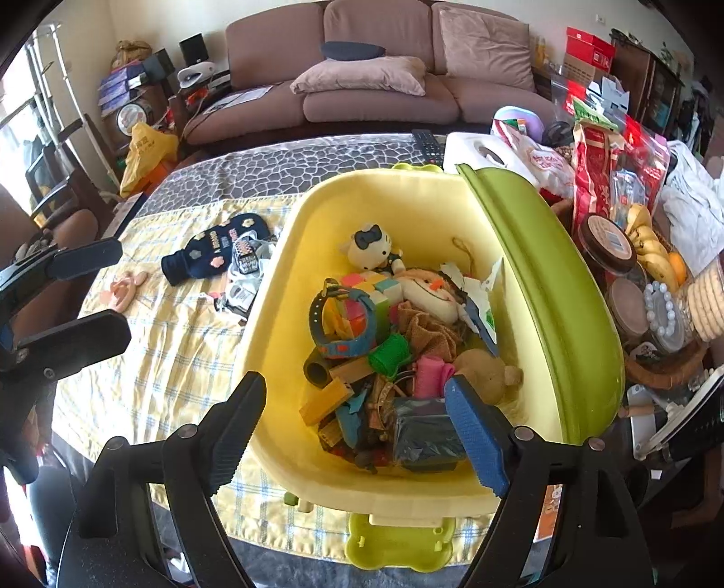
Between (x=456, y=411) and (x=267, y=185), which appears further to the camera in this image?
(x=267, y=185)

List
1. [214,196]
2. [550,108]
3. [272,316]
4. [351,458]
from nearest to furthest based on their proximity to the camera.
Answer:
[272,316] < [351,458] < [214,196] < [550,108]

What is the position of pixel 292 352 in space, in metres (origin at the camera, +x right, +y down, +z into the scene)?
(-0.048, 0.039, 0.205)

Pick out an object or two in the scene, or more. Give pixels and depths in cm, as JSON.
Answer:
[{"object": "dark wrapped block", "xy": [423, 432], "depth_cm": 15.5}]

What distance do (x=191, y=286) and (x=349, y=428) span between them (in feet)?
1.082

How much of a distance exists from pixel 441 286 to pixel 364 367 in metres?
0.102

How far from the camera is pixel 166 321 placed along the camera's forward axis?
0.339 m

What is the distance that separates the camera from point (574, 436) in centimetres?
8.1

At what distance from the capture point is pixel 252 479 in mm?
227

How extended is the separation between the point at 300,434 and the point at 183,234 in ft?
1.433

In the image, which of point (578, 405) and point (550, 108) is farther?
point (550, 108)

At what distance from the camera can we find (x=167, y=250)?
43.3 cm

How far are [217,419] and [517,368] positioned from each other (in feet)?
0.684

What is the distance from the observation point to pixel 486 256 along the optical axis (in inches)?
10.37

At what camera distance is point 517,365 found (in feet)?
0.648

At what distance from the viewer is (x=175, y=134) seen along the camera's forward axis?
0.958 meters

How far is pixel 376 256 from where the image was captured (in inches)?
10.53

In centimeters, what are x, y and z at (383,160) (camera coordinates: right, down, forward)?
(5.8, -28.7, 51.9)
